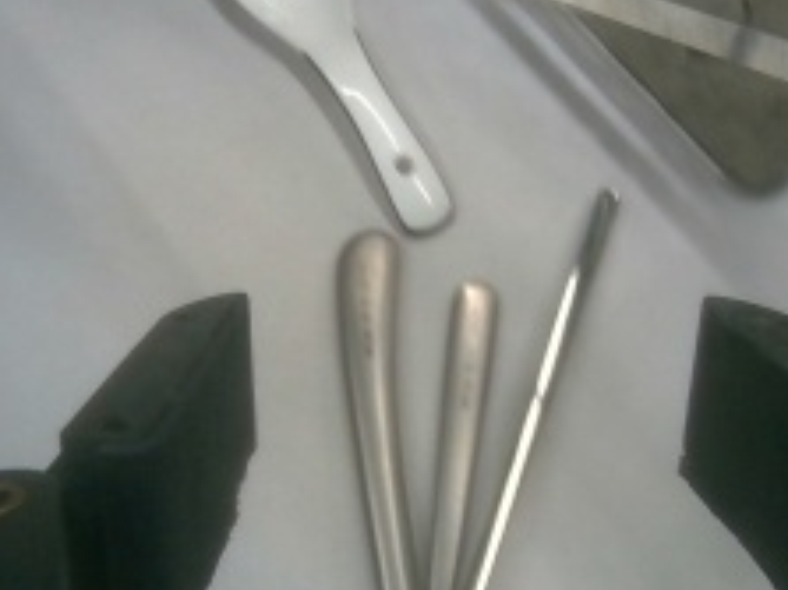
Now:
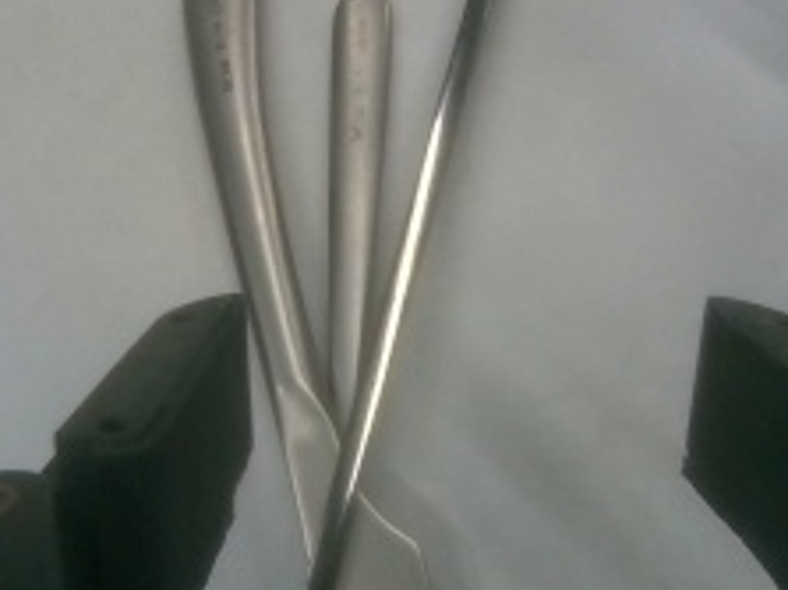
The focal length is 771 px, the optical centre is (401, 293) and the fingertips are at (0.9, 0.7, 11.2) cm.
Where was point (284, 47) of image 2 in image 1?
[412, 320]
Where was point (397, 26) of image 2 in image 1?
[501, 315]
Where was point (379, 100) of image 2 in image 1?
[483, 377]
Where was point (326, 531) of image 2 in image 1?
out of view
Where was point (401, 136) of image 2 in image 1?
[496, 406]
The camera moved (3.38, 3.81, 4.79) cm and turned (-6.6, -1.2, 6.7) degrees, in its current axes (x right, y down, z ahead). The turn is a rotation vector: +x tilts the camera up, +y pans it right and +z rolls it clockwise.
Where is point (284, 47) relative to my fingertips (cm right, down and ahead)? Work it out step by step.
Same point in image 1: (412, 320)
Lens distortion: small
Without the rotation = (412, 320) rotated by (6.6, 1.2, -6.7) degrees = (426, 229)
Parallax in y = 229 - 47 = 182 px
Pixels from centre = 229 - 293 = -64 px
Depth = (focal length * move down - pixels from centre * move ahead) / parallax = (771 * 3.81 - (-64) * 4.79) / 182 = (2937.51 - (-306.56)) / 182 = 3244.07 / 182 = 17.8 cm
Right of the camera = (x - centre x) * depth / focal length = (284 - 401) * 17.8 / 771 = -2.7 cm
Down from the camera = (y - centre y) * depth / focal length = (47 - 293) * 17.8 / 771 = -5.7 cm
From the fingertips = (right, down, depth) - fingertips = (-2.7, -5.7, 17.8) - (0.9, 0.7, 11.2) = (-3.6, -6.4, 6.6) cm
Between the fingers? no
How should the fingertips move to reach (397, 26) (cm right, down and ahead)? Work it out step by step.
Same point in image 1: (501, 315)
Lens distortion: small
Without the rotation = (501, 315) rotated by (6.6, 1.2, -6.7) degrees = (515, 213)
Parallax in y = 213 - 26 = 187 px
Pixels from centre = 213 - 293 = -80 px
Depth = (focal length * move down - pixels from centre * move ahead) / parallax = (771 * 3.81 - (-80) * 4.79) / 187 = (2937.51 - (-383.2)) / 187 = 3320.71 / 187 = 17.8 cm
Right of the camera = (x - centre x) * depth / focal length = (397 - 401) * 17.8 / 771 = -0.1 cm
Down from the camera = (y - centre y) * depth / focal length = (26 - 293) * 17.8 / 771 = -6.2 cm
From the fingertips = (right, down, depth) - fingertips = (-0.1, -6.2, 17.8) - (0.9, 0.7, 11.2) = (-1.0, -6.9, 6.6) cm
Between the fingers? no
